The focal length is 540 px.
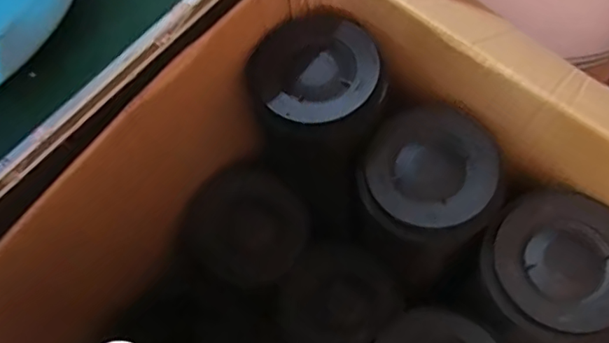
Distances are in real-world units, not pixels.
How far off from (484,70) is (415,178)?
0.331 feet

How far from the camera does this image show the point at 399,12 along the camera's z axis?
44.1 centimetres

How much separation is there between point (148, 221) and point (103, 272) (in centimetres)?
5.8

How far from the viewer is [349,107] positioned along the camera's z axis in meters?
0.440

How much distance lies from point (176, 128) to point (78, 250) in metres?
0.126

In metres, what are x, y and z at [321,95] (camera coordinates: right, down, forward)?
(0.014, -0.064, 0.452)

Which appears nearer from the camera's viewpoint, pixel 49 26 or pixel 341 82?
pixel 49 26

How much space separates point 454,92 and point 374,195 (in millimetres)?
110

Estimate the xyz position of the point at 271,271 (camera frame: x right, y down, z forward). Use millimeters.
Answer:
(-34, 101, 545)

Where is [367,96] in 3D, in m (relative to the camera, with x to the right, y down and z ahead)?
(0.051, -0.061, 0.442)

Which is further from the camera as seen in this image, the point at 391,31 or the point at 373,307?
the point at 373,307

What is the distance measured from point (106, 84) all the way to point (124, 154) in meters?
0.059

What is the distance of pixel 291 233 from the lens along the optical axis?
56.5cm

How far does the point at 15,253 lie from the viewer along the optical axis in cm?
38.0

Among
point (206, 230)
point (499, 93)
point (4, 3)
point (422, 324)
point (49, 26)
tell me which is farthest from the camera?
point (206, 230)

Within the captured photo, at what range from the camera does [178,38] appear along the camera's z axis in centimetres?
41.4

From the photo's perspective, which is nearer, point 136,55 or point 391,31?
point 136,55

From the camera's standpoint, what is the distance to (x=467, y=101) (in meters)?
0.446

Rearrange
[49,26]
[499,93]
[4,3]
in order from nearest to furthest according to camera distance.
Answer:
[4,3], [49,26], [499,93]

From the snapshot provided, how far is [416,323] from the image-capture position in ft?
1.559

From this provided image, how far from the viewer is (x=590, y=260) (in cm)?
42.5

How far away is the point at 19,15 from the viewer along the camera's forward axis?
33.1 cm

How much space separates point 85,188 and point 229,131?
14.6 cm
